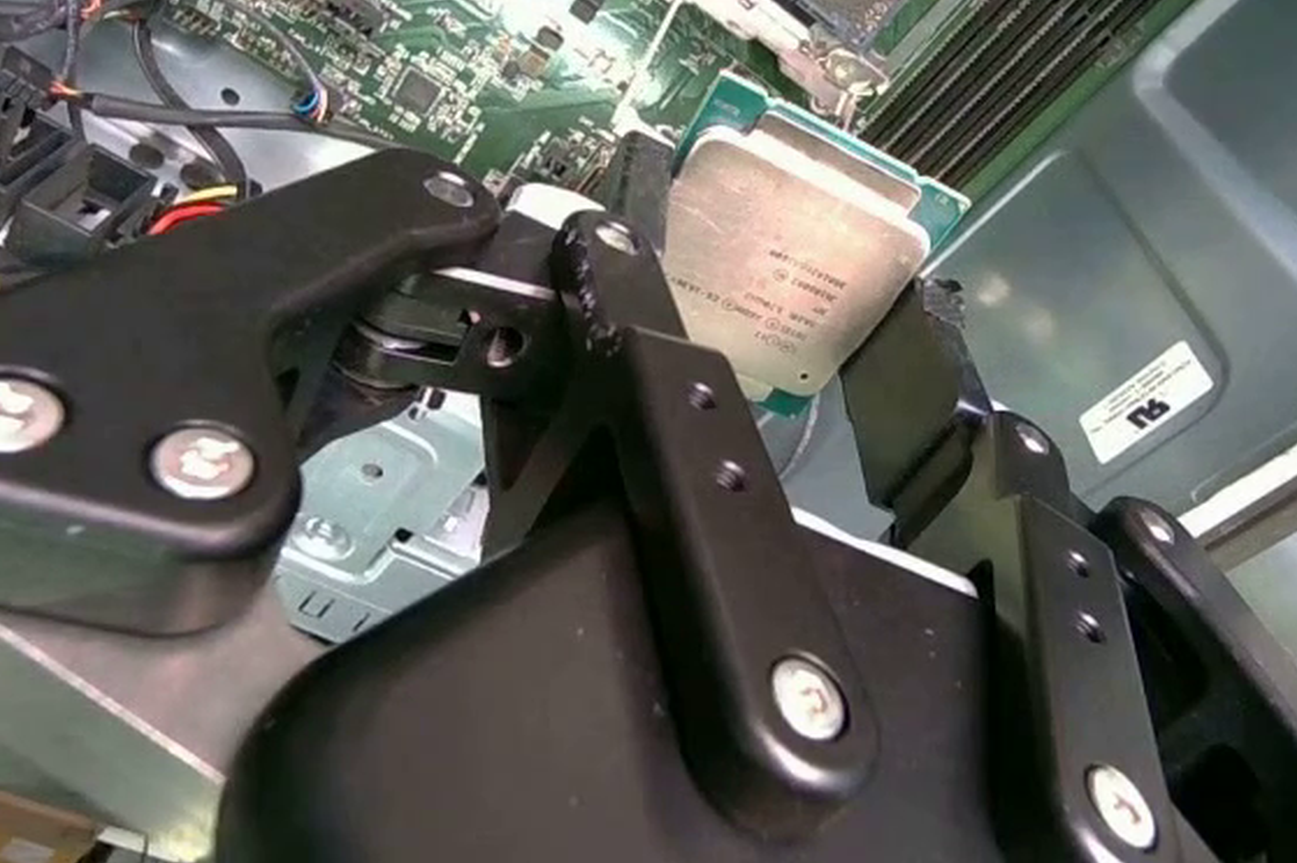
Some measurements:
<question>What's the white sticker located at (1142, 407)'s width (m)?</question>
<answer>0.013 m</answer>
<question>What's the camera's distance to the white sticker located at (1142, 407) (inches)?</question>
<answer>8.0 in</answer>
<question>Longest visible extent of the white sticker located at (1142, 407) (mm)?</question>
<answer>30 mm</answer>
